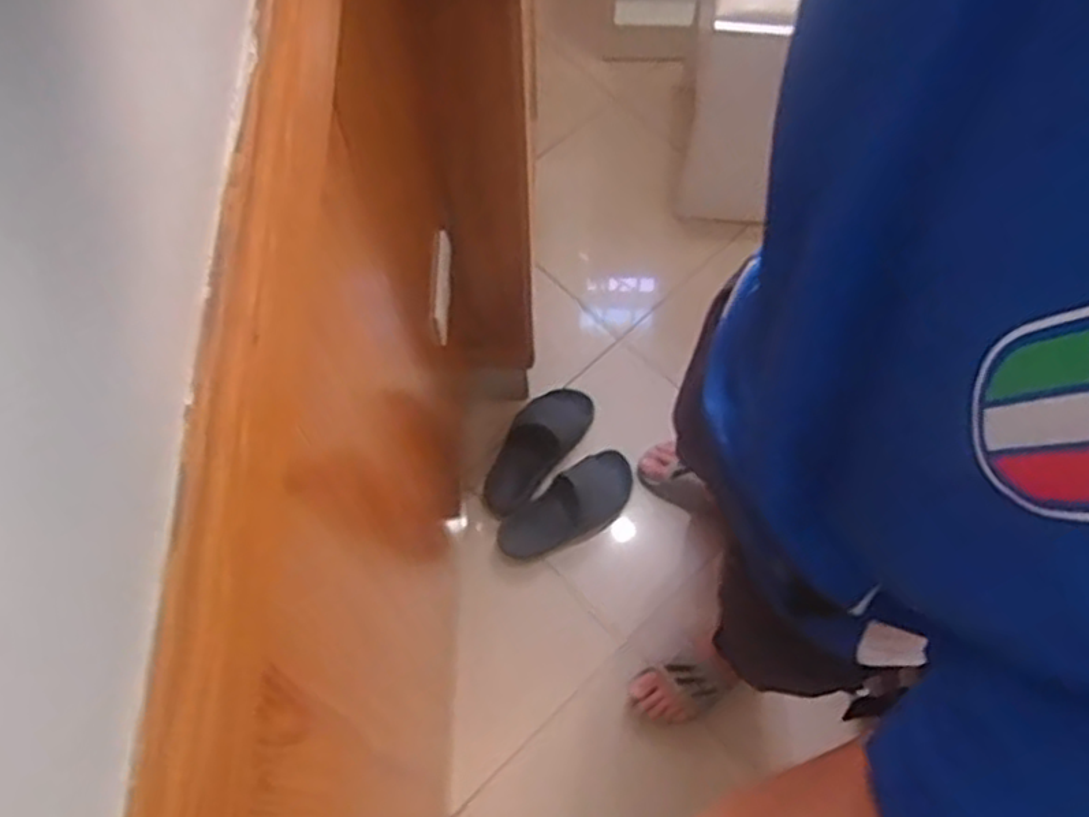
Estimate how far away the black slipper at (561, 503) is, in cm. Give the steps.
Opposite edges: (498, 550), (631, 468)
Actual size parallel to the image plane ≈ 26.4 cm
Size in pixels = √((631 - 498)² + (550 - 468)²) = 156 px
Focal length ≈ 870 px
Depth = focal length × actual size / size in pixels = 870 × 26.4 / 156 = 147.2 cm
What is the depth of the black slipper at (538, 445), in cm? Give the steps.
Opposite edges: (582, 392), (485, 507)
Actual size parallel to the image plane ≈ 25.3 cm
Size in pixels = √((582 - 485)² + (507 - 392)²) = 150 px
Depth = focal length × actual size / size in pixels = 870 × 25.3 / 150 = 146.7 cm
